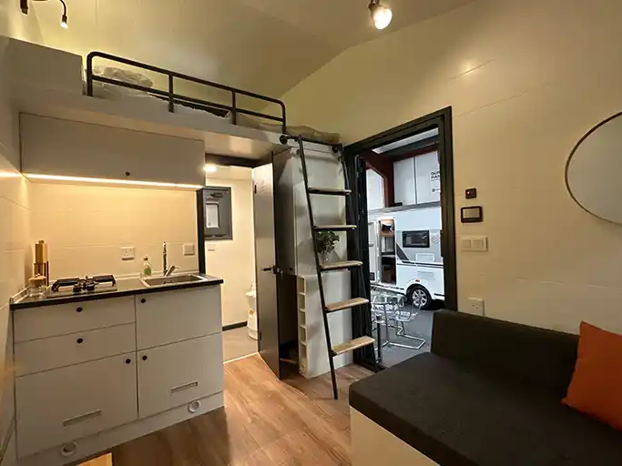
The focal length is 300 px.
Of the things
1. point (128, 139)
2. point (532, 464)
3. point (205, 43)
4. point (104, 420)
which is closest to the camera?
point (532, 464)

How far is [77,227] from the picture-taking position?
7.38ft

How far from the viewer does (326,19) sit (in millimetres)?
2318

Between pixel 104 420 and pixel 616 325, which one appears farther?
pixel 104 420

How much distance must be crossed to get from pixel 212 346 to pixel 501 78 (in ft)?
8.59

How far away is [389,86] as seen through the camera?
257cm

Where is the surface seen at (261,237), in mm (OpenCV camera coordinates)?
(-508, 42, 3054)

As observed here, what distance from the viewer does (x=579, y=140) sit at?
5.33 feet

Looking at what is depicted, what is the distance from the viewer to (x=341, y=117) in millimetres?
3039

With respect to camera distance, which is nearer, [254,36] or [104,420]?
[104,420]

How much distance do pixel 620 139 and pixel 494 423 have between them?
1.44 m

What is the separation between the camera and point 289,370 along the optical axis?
2888mm

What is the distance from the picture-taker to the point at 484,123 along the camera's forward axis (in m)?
1.99

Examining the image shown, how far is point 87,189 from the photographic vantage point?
2305 millimetres

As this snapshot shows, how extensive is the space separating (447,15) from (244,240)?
3.33 m

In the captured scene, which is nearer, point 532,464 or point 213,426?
point 532,464

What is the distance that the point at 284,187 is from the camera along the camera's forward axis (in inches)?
111

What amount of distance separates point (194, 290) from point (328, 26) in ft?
7.56

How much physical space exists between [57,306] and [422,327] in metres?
3.97

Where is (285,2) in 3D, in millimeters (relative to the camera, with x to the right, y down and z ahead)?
(-183, -1601, 2093)

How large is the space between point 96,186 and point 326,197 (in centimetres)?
195

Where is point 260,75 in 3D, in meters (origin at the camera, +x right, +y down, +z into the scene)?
(-0.56, -1.71, 3.27)

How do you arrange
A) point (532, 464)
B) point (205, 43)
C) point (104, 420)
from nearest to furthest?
point (532, 464) < point (104, 420) < point (205, 43)
